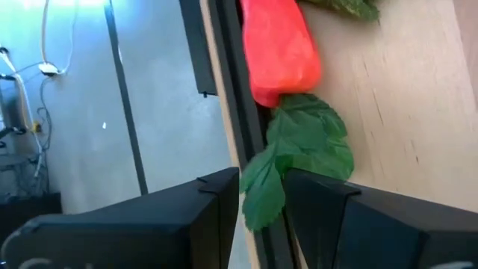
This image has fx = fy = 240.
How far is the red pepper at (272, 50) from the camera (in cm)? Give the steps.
Physical size ≈ 3.4 cm
Edge pixels: (246, 55), (314, 43)
Size in the image = sqrt((314 - 246)^2 + (55 - 43)^2) = 69 px
Depth = focal length * physical size / size in the image = 240 * 3.4 / 69 = 11.8 cm
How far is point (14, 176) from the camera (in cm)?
191.6
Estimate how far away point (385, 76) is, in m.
0.13
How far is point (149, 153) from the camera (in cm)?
143.4
